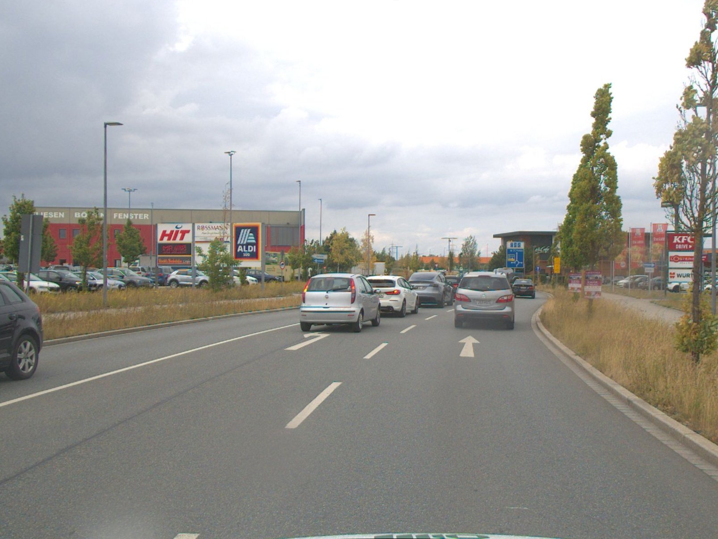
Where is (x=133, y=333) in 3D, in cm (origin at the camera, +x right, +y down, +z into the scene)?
(-609, 165, 1993)

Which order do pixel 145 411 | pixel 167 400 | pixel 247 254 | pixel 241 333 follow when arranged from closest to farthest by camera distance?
pixel 145 411, pixel 167 400, pixel 241 333, pixel 247 254

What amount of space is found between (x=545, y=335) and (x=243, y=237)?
106ft

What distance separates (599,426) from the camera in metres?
7.44

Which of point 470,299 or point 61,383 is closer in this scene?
point 61,383

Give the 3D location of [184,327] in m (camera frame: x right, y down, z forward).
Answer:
(-5.23, 1.66, 22.07)

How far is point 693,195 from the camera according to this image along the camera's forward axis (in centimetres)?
1111

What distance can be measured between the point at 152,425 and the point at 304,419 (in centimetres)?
151

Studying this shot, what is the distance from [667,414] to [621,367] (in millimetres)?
3178

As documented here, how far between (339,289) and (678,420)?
12.1m

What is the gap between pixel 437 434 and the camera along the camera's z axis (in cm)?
694

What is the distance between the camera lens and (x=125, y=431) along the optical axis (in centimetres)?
691

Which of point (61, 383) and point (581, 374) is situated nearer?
point (61, 383)

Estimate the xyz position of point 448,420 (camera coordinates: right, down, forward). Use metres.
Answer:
(0.95, 1.52, 7.62)

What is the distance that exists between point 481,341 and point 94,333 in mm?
9635

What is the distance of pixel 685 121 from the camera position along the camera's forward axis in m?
10.6

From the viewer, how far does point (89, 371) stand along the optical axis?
37.9 ft

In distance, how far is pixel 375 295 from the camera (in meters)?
20.8

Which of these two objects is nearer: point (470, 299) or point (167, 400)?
point (167, 400)

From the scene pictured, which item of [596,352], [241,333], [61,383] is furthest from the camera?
[241,333]

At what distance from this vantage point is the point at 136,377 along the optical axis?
35.3ft

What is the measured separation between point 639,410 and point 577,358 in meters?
4.55

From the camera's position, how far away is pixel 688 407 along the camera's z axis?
769cm
